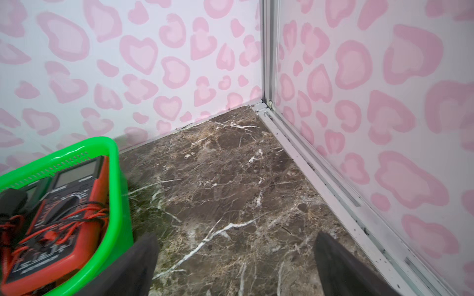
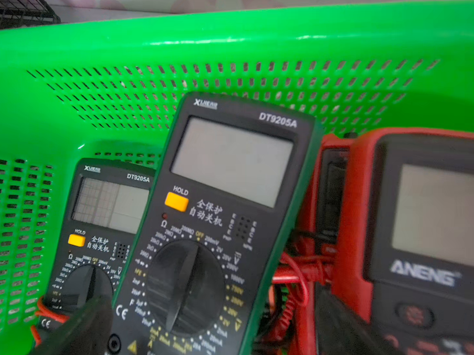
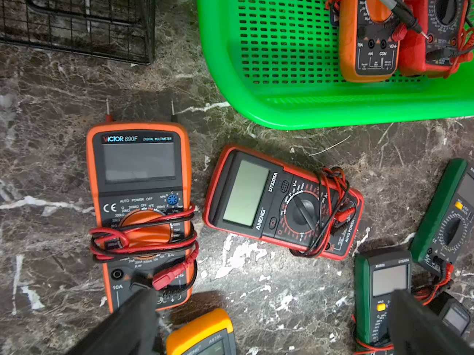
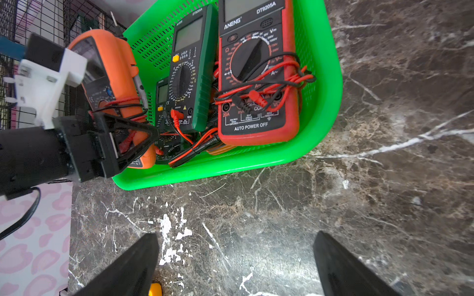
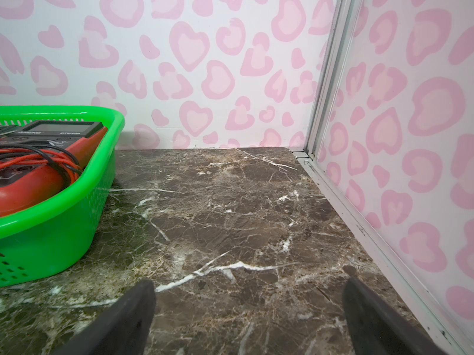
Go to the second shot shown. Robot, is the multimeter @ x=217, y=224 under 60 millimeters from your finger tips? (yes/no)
yes
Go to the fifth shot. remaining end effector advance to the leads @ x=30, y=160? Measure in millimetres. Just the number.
94
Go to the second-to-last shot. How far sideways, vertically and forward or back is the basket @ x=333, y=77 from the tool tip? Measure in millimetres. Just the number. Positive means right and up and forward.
[85, 75, 94]
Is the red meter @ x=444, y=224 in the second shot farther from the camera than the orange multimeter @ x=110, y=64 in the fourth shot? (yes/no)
no
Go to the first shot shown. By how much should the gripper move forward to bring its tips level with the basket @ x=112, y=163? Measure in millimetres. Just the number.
180
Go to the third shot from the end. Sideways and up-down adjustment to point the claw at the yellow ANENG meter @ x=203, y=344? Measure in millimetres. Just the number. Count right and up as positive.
[-72, -183]
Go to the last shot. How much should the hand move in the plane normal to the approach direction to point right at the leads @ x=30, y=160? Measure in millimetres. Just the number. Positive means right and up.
[-188, 25]
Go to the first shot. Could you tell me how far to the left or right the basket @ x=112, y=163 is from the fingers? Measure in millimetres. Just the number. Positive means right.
-212
